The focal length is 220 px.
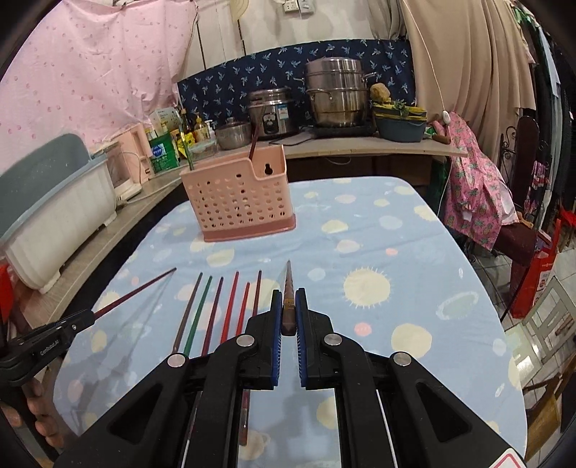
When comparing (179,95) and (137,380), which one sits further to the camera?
(179,95)

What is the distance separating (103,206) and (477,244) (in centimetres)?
182.5

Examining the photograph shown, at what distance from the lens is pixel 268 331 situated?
79 mm

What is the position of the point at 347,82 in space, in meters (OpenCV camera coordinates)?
(0.238, -0.653, 0.725)

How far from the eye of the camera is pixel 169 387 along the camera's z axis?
45 mm

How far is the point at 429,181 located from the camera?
82.6 cm

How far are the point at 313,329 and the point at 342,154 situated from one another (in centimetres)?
75.9

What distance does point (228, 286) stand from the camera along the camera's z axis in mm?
314

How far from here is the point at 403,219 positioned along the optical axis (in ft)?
1.228

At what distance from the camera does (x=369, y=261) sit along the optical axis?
305 millimetres

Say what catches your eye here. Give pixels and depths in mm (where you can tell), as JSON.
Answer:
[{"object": "brownish chopstick", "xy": [288, 284]}, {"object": "utensil holder", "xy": [237, 194], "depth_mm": 364}]

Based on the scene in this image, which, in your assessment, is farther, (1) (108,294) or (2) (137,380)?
(1) (108,294)

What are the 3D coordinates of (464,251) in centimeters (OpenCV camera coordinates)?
(102.0, 5.6, 101.0)

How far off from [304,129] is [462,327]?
1217 mm

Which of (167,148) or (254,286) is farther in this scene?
(167,148)

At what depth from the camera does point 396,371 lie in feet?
0.170

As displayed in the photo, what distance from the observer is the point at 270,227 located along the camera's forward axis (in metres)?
0.403

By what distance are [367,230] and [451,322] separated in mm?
211
